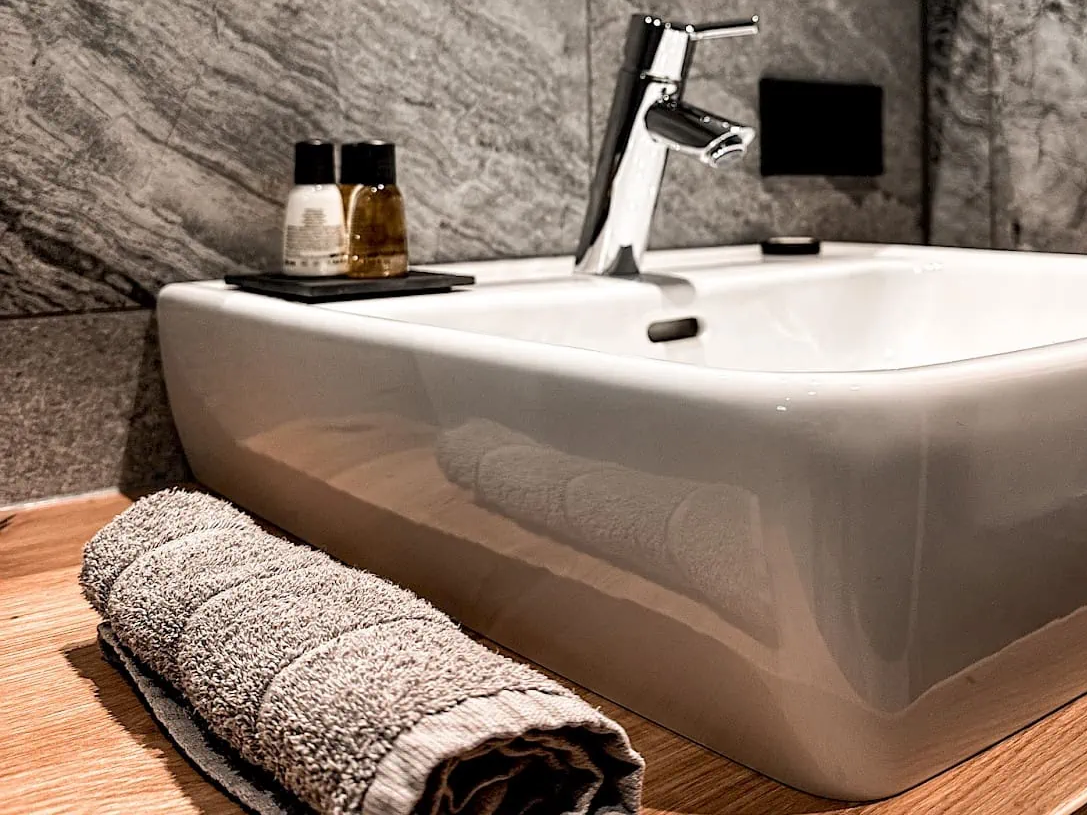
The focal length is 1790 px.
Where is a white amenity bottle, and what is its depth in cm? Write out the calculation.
Position in the image: (314, 215)
Edge pixels: (313, 276), (314, 141)
Apparent span = √((314 - 313)² + (276 - 141)²) = 135 px
True span ≈ 7.0 cm
Depth = focal length × true span / apparent span = 1790 × 7.0 / 135 = 92.8 cm
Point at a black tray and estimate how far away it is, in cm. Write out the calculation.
Position in the image: (346, 286)
Edge pixels: (228, 283), (473, 283)
Apparent span = 473 - 228 = 245 px
True span ≈ 12.1 cm
Depth = focal length × true span / apparent span = 1790 × 12.1 / 245 = 88.4 cm
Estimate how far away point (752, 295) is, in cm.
99.8
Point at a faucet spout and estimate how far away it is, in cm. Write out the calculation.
Position in the image: (652, 141)
Edge pixels: (601, 273), (695, 25)
Apparent span = √((695 - 601)² + (273 - 25)²) = 265 px
True span ≈ 14.8 cm
Depth = focal length × true span / apparent span = 1790 × 14.8 / 265 = 100.0 cm
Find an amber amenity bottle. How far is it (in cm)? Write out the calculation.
Position in the image: (376, 213)
Edge pixels: (371, 141), (379, 276)
Apparent span = √((379 - 371)² + (276 - 141)²) = 135 px
True span ≈ 7.1 cm
Depth = focal length × true span / apparent span = 1790 × 7.1 / 135 = 94.1 cm
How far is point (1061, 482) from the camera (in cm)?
65.8
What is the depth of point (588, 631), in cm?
69.1
